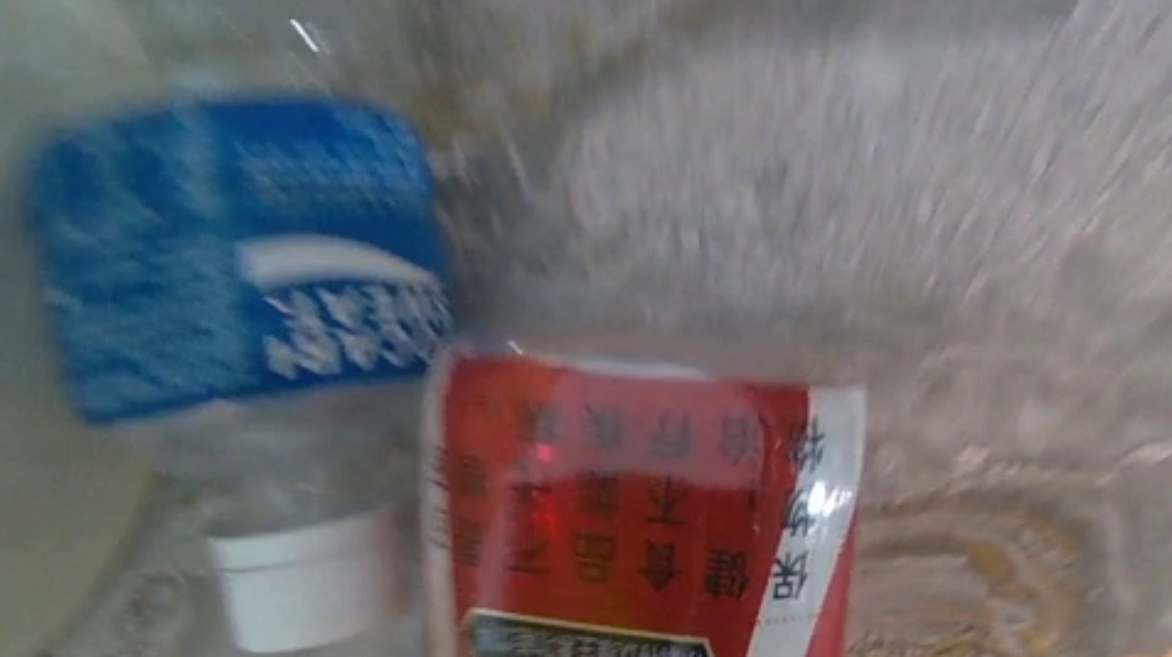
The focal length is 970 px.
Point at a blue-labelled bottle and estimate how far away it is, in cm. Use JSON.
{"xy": [244, 264], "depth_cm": 14.2}
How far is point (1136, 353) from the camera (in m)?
0.179
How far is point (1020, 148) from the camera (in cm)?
18.0
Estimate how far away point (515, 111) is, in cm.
19.5
